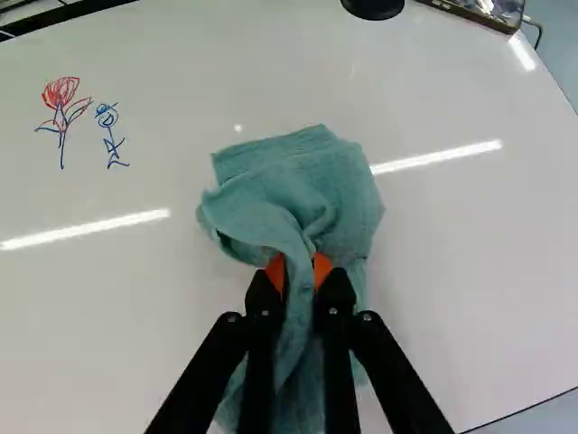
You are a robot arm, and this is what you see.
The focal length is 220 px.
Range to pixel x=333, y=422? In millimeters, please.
About 77 millimeters.
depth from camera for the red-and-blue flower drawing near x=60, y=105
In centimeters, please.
Its depth is about 26.2 centimeters.
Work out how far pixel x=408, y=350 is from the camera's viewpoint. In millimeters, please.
I'd estimate 192 millimeters.
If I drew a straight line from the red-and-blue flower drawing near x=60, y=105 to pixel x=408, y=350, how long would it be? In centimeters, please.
They're about 48.3 centimeters apart.
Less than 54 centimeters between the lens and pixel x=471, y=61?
yes
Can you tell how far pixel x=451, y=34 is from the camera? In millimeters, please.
Roughly 280 millimeters from the viewpoint.
